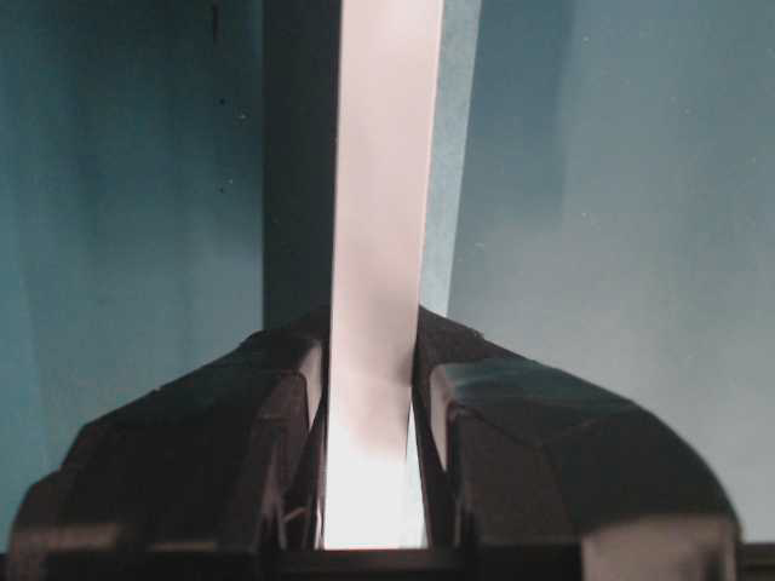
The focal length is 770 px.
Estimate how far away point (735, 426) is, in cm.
19.2
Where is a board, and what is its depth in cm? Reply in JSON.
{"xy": [385, 182], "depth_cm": 12.5}
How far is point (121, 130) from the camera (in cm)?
16.6
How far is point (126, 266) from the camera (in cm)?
17.7
